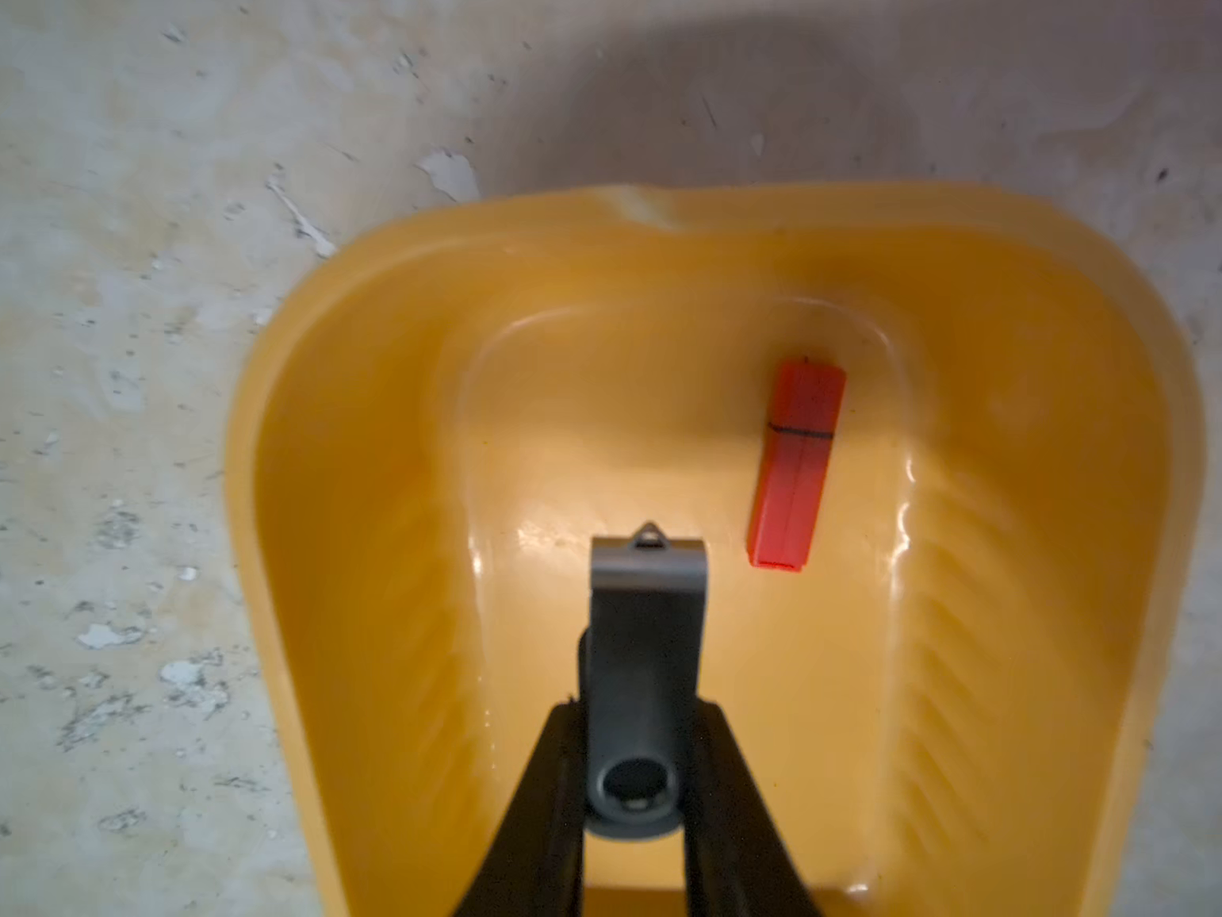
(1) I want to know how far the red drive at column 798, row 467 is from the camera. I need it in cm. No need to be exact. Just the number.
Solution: 14
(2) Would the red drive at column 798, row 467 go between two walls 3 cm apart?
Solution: yes
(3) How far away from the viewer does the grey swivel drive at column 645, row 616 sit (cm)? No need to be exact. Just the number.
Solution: 7
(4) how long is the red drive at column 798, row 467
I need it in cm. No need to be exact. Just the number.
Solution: 6
